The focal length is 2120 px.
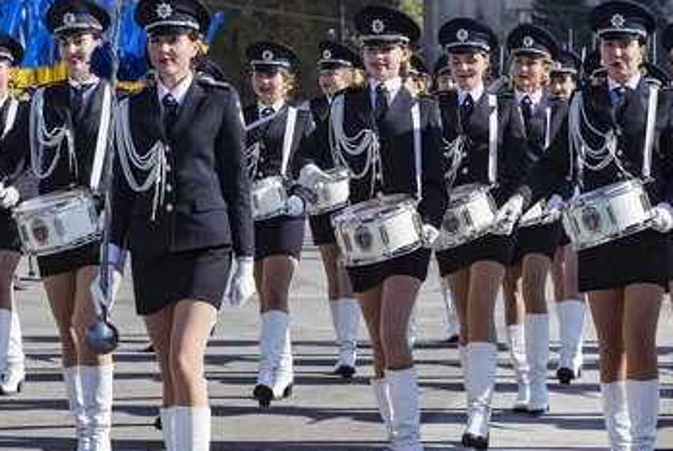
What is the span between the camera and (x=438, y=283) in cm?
2665

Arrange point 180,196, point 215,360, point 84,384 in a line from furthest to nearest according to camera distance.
point 215,360 → point 84,384 → point 180,196

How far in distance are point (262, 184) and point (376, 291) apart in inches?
162

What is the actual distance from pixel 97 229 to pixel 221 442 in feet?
6.30

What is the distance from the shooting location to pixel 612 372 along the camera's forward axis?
1076 centimetres

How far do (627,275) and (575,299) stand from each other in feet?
15.7

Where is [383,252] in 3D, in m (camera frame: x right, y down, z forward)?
(0.24, 0.14, 10.75)

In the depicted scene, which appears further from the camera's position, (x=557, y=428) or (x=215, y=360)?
(x=215, y=360)

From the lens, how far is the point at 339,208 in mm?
15950

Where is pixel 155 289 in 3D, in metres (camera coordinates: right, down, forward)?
(-0.82, 0.29, 9.54)

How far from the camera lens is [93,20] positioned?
1127cm

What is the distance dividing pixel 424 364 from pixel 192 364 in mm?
7688

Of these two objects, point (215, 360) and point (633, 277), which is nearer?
point (633, 277)

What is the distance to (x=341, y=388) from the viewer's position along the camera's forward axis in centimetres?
1538

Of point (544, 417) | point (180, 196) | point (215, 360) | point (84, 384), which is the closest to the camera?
point (180, 196)

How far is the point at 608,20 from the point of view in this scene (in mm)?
10769

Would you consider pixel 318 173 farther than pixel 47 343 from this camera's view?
No

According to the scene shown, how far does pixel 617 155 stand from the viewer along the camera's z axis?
35.4ft

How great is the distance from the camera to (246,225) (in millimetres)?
9625

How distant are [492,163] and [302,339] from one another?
265 inches

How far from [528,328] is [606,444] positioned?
1.72 m

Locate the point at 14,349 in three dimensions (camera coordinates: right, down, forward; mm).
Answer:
(-2277, 875, 14898)

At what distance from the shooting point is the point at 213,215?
955 centimetres
